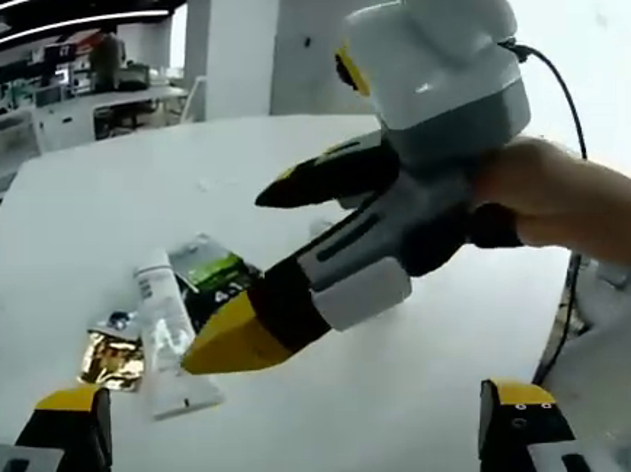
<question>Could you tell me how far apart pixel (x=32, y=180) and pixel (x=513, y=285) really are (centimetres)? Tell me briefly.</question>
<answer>105.4 centimeters or so.</answer>
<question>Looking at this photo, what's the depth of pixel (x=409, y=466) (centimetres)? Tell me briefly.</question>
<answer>I'd say 18.2 centimeters.</answer>
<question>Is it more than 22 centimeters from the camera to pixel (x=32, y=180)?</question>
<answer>Yes</answer>
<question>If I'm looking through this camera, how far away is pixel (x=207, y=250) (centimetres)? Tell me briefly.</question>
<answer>It's 38.0 centimeters away.</answer>
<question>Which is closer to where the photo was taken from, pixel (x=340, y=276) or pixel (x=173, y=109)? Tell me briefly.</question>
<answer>Pretty sure it's pixel (x=340, y=276).</answer>
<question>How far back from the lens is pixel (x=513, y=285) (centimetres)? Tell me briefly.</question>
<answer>It's roughly 40.7 centimeters from the lens.</answer>
